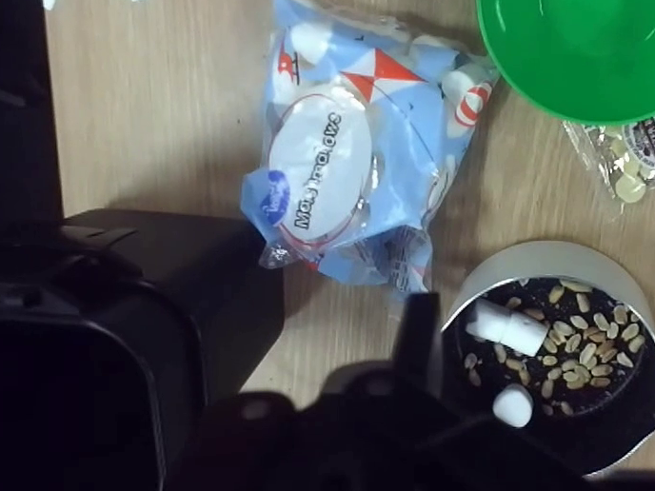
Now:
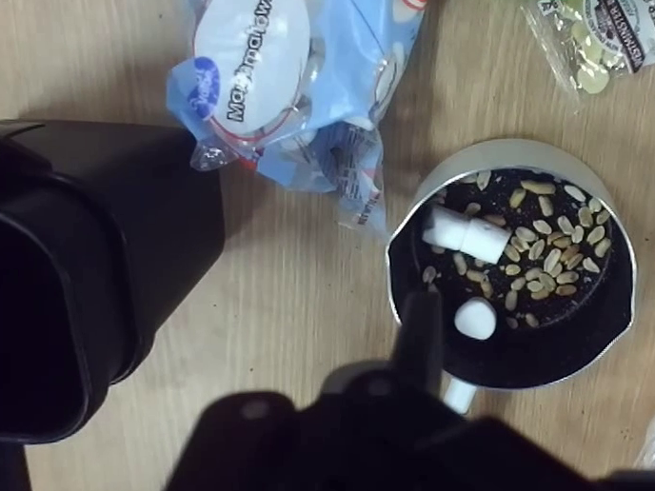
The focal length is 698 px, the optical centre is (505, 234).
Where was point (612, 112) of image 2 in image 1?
[648, 220]
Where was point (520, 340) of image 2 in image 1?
[555, 427]
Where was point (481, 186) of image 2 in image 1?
[522, 282]
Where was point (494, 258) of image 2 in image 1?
[532, 350]
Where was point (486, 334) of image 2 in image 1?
[523, 421]
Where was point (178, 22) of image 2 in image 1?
[254, 130]
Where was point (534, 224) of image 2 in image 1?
[571, 319]
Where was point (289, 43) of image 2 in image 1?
[353, 163]
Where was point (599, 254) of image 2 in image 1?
[633, 350]
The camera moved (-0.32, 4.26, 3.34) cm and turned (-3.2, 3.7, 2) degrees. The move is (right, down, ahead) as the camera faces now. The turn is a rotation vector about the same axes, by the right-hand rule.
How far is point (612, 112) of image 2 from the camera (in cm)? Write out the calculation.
Match in image 1: (648, 220)
Lens distortion: small
Without the rotation = (648, 220) rotated by (3.2, -3.7, -2) degrees = (601, 177)
Shift in y = 177 - 112 = 65 px
Pixels from centre = 177 - 234 = -57 px
Depth = (focal length * move down - pixels from centre * move ahead) / shift = (698 * 4.26 - (-57) * 3.34) / 65 = (2973.48 - (-190.38)) / 65 = 3163.86 / 65 = 48.7 cm
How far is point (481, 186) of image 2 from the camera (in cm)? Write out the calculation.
Match in image 1: (522, 282)
Lens distortion: small
Without the rotation = (522, 282) rotated by (3.2, -3.7, -2) degrees = (478, 243)
Shift in y = 243 - 186 = 57 px
Pixels from centre = 243 - 234 = 9 px
Depth = (focal length * move down - pixels from centre * move ahead) / shift = (698 * 4.26 - 9 * 3.34) / 57 = (2973.48 - 30.06) / 57 = 2943.42 / 57 = 51.6 cm
